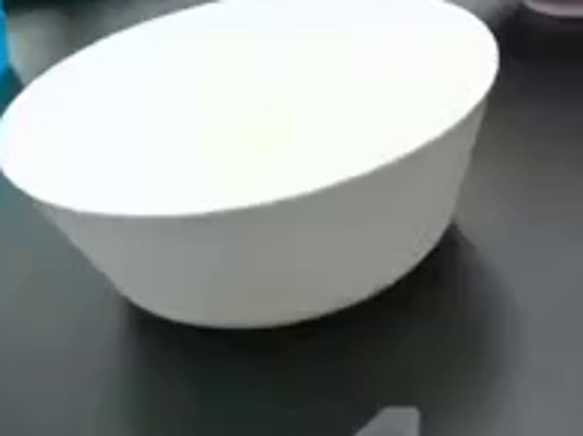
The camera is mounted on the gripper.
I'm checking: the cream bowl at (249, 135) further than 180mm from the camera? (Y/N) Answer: Y
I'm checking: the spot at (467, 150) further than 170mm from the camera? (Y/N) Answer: Y
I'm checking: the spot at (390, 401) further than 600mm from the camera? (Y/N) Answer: N
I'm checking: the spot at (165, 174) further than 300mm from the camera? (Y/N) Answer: Y
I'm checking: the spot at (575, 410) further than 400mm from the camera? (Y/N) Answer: N
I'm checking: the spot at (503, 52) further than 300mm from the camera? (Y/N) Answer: Y
